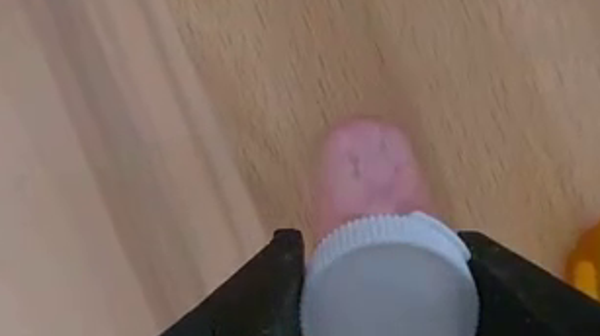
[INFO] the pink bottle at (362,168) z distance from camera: 14.5 cm
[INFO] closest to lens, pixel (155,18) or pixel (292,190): pixel (292,190)
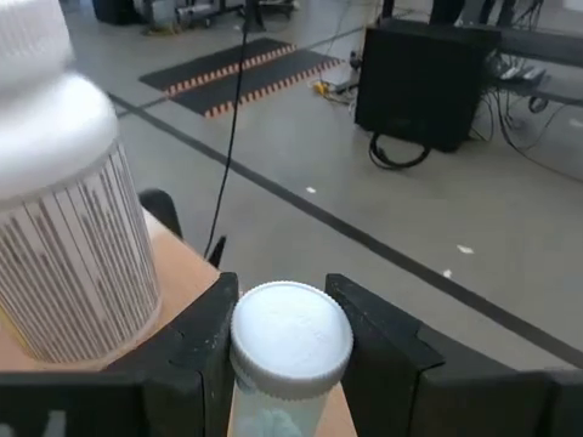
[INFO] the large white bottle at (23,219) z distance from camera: 10.5 cm
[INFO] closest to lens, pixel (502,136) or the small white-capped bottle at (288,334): the small white-capped bottle at (288,334)
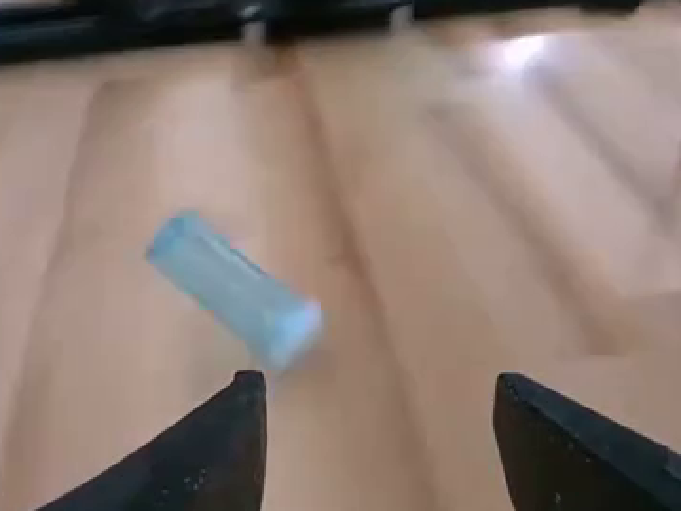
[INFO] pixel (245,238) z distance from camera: 28.2 cm
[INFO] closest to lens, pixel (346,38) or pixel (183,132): pixel (183,132)
